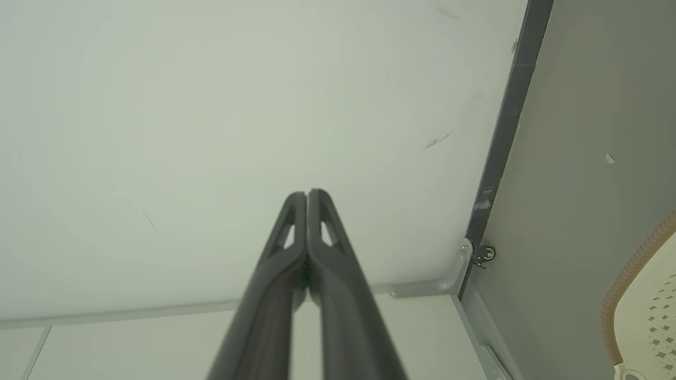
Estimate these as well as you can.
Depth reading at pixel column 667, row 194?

Roughly 508 mm.

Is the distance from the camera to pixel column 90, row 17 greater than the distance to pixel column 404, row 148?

Nope.

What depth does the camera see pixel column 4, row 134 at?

Roughly 609 mm.

